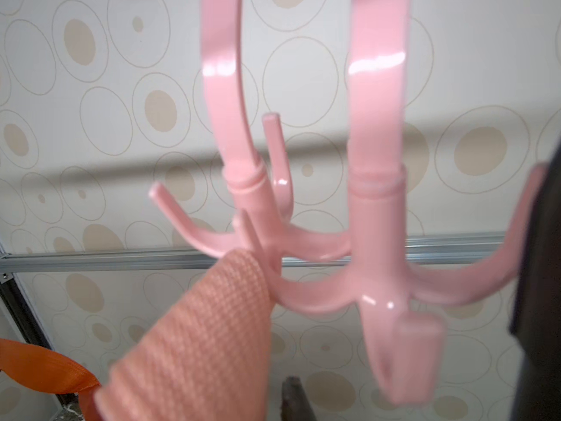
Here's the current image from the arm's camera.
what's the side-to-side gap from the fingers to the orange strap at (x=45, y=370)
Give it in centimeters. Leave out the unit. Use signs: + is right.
-23.7
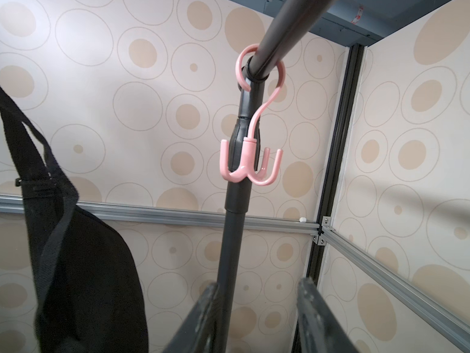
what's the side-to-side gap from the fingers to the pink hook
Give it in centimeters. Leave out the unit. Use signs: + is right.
-1.4
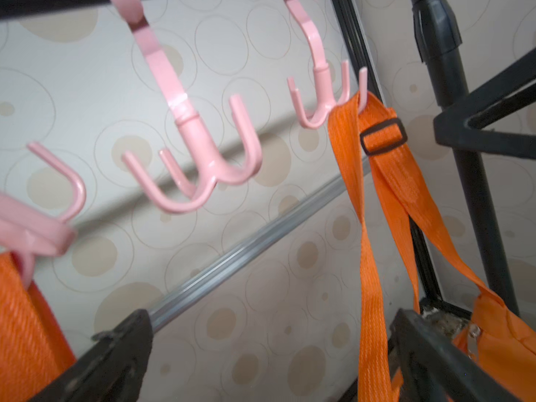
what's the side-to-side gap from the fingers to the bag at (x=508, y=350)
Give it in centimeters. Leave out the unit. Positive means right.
+22.5
